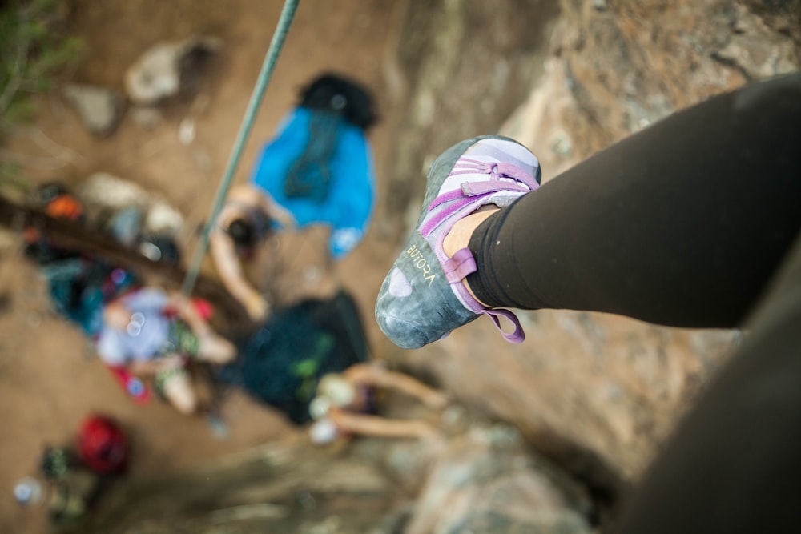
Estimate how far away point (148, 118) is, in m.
3.916
